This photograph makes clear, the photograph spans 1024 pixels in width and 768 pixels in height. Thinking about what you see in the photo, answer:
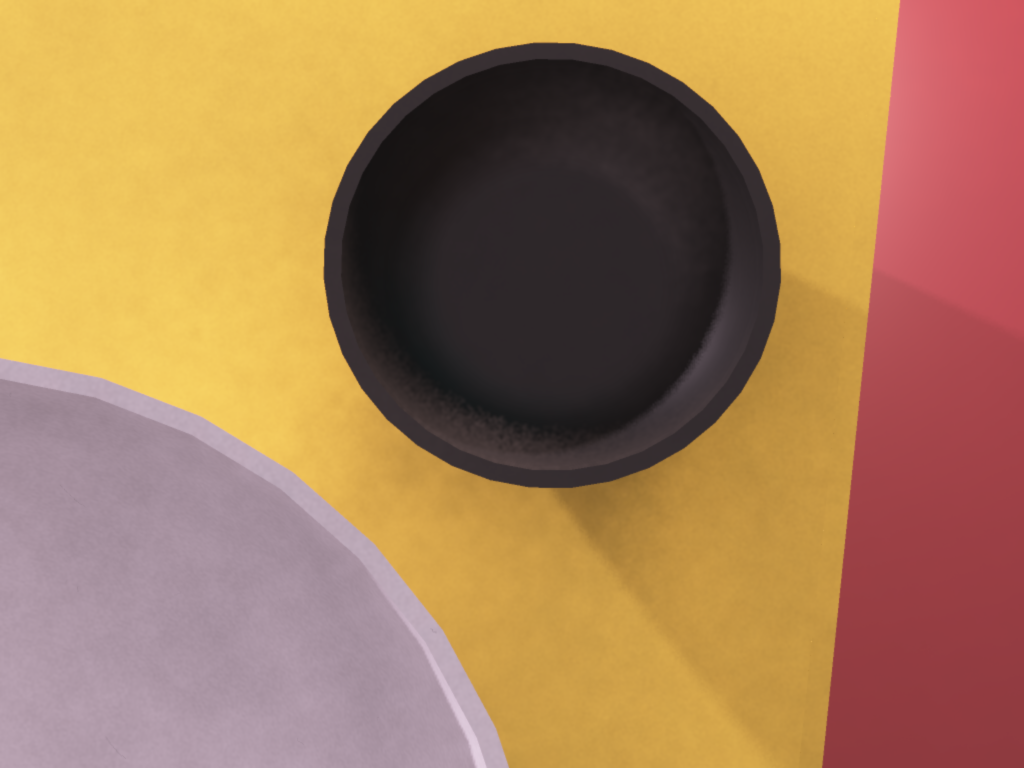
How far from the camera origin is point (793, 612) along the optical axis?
0.351 meters

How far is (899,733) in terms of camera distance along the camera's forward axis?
78.5 centimetres

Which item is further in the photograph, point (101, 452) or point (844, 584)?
point (844, 584)

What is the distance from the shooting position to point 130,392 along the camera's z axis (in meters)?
0.292

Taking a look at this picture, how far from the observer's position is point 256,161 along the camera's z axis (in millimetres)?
365

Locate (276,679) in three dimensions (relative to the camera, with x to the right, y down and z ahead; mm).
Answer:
(-39, 49, 331)

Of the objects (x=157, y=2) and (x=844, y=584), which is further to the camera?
(x=844, y=584)

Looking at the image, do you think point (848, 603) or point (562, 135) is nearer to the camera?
point (562, 135)

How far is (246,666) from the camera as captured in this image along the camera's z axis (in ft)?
1.092

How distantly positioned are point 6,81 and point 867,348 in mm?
505

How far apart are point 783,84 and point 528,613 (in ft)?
0.352

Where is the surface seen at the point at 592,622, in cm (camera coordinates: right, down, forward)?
(1.4, 4.2, 35.1)

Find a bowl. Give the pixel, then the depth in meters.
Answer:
(552, 265), 0.358 meters

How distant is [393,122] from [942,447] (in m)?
0.505

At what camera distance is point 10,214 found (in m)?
0.364

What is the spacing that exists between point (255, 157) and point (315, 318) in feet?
0.105

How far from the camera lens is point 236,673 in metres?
0.335

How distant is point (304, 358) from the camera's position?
359 mm
